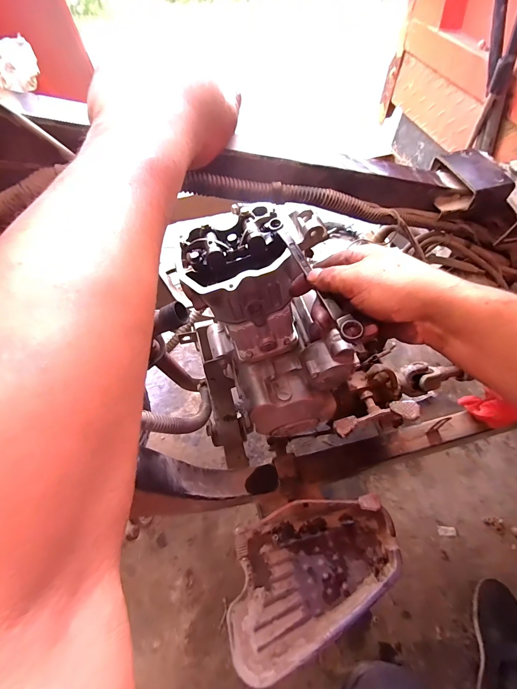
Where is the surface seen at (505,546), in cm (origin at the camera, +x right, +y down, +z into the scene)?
(63.7, 52.1, 81.3)

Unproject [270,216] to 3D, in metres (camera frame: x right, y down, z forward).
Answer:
(0.016, -0.163, 0.402)

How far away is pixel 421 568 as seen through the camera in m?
0.78

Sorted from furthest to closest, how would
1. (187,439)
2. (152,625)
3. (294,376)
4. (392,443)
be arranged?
1. (187,439)
2. (152,625)
3. (392,443)
4. (294,376)

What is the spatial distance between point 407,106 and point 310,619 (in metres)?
1.17

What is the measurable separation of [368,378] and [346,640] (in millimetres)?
634

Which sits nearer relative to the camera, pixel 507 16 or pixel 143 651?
pixel 507 16

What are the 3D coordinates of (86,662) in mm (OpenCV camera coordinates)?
(-48, 90, 89)

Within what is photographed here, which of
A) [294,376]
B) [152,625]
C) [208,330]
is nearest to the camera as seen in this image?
[294,376]

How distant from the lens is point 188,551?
788 mm

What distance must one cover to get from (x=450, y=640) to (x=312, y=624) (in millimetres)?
486

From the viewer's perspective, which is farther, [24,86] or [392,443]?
[392,443]

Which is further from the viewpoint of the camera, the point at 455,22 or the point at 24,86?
the point at 455,22

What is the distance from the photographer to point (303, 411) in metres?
0.49

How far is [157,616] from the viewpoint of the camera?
732 mm

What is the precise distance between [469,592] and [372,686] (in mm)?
488

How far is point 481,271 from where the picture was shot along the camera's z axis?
1.340ft

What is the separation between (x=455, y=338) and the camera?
0.25m

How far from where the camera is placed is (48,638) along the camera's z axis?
8.6 centimetres

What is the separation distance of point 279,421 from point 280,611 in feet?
0.96

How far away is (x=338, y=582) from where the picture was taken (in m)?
0.52

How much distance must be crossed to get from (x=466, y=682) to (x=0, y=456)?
1.05 metres

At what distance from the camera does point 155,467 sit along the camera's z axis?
1.204 feet
